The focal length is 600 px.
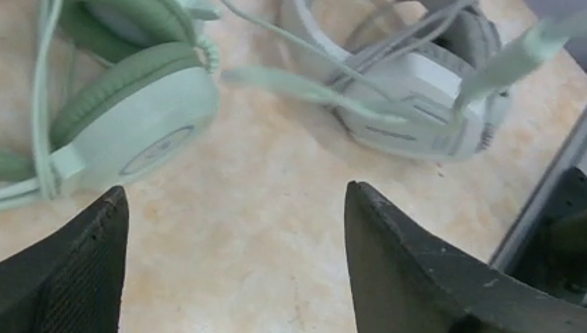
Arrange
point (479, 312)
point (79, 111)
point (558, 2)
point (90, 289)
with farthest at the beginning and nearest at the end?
1. point (558, 2)
2. point (79, 111)
3. point (90, 289)
4. point (479, 312)

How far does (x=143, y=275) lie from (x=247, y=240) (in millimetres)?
77

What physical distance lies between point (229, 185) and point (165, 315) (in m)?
0.101

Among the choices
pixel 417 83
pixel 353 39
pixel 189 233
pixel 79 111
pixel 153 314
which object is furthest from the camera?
pixel 353 39

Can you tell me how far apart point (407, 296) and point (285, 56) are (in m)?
0.411

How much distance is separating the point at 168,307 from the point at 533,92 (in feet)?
1.496

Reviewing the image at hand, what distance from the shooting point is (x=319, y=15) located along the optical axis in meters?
0.528

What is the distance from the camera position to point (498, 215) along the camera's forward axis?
550mm

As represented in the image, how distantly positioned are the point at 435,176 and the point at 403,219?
0.419 meters

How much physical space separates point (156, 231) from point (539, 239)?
34.4 cm

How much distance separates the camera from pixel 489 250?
529 millimetres

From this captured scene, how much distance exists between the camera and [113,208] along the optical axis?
0.128 meters

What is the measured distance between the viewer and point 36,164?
0.298 metres

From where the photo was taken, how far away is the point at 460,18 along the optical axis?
479mm

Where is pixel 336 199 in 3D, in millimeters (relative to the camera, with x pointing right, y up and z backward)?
(31, -24, -466)

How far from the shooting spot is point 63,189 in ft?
1.072

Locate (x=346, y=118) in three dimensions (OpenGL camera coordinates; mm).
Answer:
(40, 38, -468)

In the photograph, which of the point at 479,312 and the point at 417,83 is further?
the point at 417,83

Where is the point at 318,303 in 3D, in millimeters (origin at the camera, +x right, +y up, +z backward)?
(16, -94, -427)

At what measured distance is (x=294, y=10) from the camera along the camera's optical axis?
455 millimetres

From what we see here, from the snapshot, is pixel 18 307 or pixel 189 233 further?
pixel 189 233

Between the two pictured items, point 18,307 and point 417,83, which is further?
point 417,83

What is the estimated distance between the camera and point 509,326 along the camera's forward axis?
66 mm
